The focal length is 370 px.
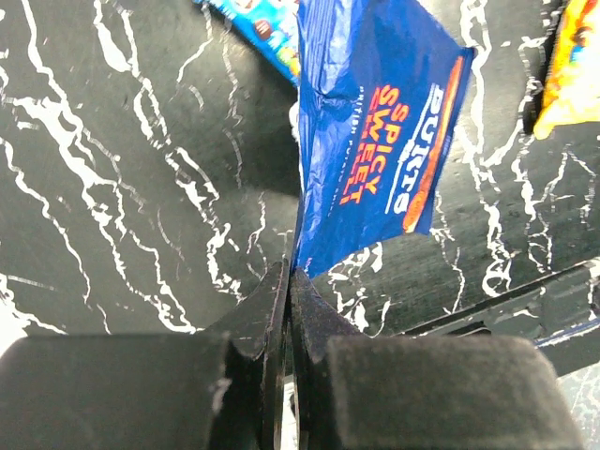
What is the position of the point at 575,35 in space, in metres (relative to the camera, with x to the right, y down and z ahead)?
(0.193, -0.132, 0.249)

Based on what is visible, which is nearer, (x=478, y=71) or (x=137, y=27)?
(x=137, y=27)

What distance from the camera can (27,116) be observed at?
0.752 feet

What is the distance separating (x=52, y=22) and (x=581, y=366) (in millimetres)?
545

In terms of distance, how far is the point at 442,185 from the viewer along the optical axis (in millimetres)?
289

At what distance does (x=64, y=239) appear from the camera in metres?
0.258

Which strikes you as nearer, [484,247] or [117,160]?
[117,160]

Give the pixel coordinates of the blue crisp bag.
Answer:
(375, 141)

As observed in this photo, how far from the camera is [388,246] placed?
29.8 centimetres

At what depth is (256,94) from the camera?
24.6 cm

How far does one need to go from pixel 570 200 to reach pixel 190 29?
0.328m

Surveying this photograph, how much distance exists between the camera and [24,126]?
0.231 metres

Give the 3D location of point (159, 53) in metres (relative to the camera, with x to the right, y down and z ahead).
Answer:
(-0.084, -0.109, 0.229)

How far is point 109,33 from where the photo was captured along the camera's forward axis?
22.1 centimetres

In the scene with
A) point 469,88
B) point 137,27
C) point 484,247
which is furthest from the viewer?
point 484,247

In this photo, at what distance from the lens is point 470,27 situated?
9.93 inches

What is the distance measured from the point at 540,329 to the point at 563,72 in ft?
0.785

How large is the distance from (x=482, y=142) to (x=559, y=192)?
9.1 centimetres
